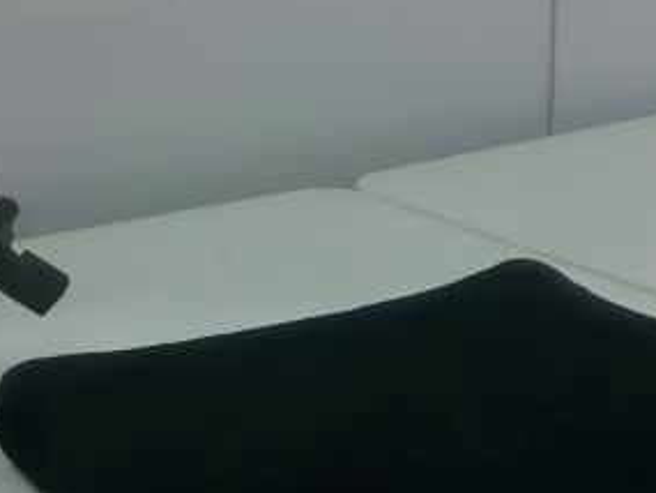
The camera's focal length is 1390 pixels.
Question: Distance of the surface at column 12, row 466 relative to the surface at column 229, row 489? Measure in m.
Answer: 0.088 metres

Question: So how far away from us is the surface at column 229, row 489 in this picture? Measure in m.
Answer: 0.446 metres

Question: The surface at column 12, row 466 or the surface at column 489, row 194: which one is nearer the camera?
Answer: the surface at column 12, row 466

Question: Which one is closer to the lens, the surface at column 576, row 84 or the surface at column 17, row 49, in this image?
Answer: the surface at column 17, row 49

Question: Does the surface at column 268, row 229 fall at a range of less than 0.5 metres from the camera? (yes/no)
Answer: no

